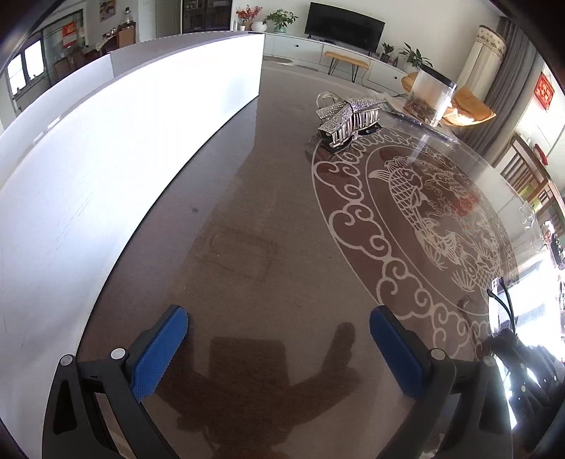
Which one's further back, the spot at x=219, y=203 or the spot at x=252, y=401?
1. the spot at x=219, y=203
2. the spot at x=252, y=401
1.
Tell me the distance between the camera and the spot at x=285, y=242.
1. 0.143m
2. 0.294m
1.
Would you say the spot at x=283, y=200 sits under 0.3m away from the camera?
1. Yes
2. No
1.
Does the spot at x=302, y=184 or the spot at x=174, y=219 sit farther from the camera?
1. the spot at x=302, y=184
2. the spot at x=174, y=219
1.
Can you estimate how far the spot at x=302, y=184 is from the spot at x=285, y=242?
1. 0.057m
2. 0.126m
1.
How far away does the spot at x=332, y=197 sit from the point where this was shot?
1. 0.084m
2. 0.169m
2.
